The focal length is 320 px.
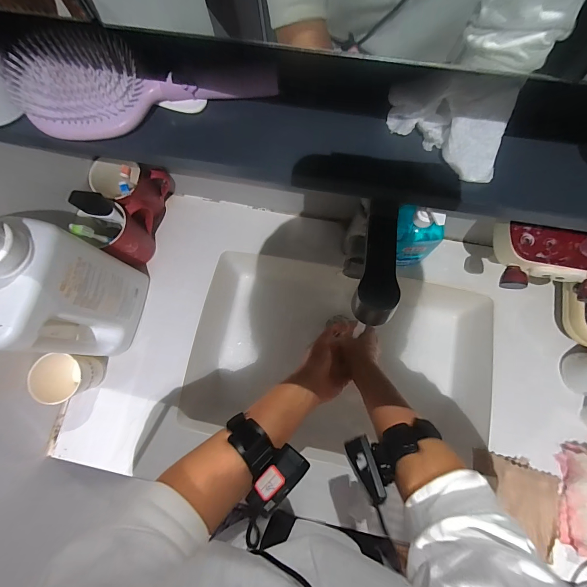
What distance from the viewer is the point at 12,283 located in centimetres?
36.0

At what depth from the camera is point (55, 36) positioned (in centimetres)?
26.3

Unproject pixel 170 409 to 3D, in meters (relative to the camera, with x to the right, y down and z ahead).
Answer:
(-0.212, 0.201, 0.550)

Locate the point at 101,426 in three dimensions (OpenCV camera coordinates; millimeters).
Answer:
(-329, 228, 549)

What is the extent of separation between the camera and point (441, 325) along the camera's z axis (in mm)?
637

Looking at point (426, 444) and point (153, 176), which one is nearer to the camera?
point (426, 444)

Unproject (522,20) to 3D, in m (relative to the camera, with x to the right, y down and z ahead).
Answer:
(0.266, -0.317, 0.362)

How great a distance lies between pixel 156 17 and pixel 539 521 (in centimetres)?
108.3

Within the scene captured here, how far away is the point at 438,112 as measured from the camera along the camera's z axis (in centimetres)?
27.0

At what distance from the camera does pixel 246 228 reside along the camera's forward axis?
24.47 inches

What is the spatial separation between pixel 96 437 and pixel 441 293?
2.246 ft

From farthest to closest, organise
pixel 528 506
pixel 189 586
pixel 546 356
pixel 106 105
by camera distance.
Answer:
pixel 546 356 → pixel 528 506 → pixel 106 105 → pixel 189 586

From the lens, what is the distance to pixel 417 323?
651 mm

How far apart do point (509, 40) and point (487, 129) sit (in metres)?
0.252

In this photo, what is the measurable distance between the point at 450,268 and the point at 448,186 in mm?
336

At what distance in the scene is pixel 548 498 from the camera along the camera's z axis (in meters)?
0.477

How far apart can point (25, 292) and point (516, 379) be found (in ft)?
2.339

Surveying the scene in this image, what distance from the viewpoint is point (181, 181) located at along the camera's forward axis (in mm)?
627

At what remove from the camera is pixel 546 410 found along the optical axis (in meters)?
0.514

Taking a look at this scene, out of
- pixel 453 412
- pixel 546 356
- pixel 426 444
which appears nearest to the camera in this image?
pixel 426 444

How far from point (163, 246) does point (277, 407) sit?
38.9 cm

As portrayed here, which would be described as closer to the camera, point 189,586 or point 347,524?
point 189,586

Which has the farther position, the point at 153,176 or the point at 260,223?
the point at 260,223
